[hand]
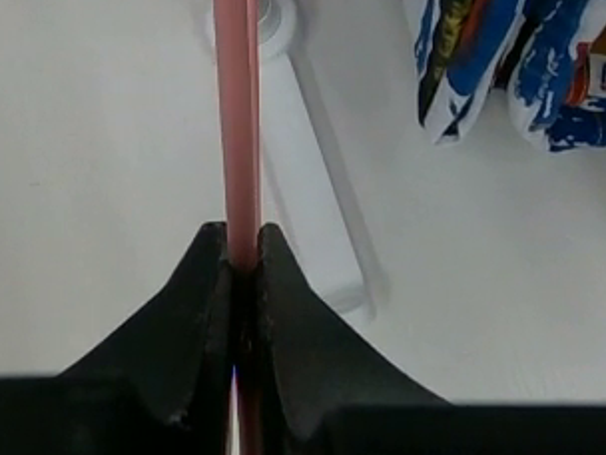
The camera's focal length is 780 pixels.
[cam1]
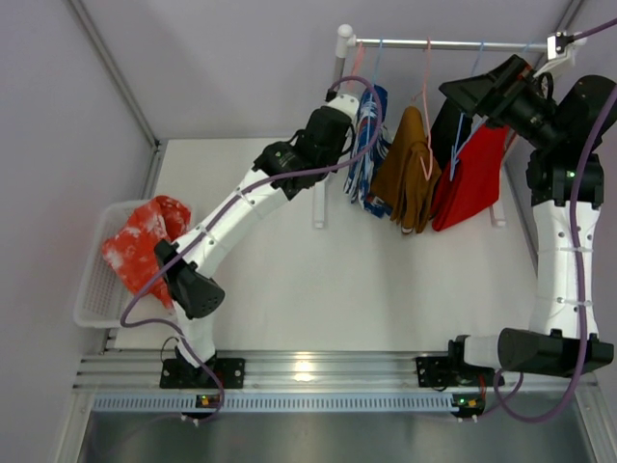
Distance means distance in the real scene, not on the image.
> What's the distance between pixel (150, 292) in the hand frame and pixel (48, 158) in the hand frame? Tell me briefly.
Best guess: 10.9 centimetres.
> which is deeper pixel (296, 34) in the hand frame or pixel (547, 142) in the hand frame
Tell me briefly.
Pixel (296, 34) in the hand frame lies farther out.
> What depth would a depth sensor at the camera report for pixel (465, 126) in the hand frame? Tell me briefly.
Around 35.2 centimetres.
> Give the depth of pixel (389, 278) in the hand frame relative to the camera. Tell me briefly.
The depth is 44.6 centimetres.
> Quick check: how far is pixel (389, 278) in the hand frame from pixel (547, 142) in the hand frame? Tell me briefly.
It's about 11.4 centimetres.
